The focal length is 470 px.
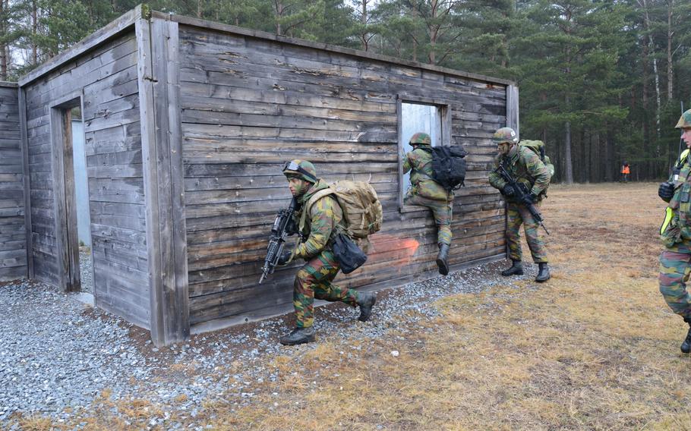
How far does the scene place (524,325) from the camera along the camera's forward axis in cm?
558

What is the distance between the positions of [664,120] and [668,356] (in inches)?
1361

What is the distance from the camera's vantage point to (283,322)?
18.2 ft

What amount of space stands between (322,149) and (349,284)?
6.19 feet

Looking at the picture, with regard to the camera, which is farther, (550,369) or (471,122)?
(471,122)

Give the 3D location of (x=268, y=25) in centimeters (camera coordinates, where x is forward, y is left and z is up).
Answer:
(2139, 348, 859)

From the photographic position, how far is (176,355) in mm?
4602

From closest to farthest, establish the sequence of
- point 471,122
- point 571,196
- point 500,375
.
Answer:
point 500,375, point 471,122, point 571,196

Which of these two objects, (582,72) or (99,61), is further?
(582,72)

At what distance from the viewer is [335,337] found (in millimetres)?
5164

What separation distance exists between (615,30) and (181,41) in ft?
117

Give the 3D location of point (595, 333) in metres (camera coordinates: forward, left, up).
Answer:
(5.26, -2.78, -1.31)

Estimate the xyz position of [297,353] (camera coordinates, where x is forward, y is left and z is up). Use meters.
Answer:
(4.71, 0.48, -1.37)

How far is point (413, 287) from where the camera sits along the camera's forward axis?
23.9ft

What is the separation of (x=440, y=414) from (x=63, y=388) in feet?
10.2

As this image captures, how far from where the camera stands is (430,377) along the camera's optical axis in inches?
165

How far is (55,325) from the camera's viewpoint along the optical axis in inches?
223

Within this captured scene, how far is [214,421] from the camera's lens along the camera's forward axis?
347 centimetres

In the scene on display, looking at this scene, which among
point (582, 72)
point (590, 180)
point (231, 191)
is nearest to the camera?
point (231, 191)

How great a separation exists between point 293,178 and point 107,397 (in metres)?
2.56

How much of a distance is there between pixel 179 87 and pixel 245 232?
169cm

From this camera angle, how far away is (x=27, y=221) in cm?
801

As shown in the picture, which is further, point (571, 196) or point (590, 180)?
point (590, 180)
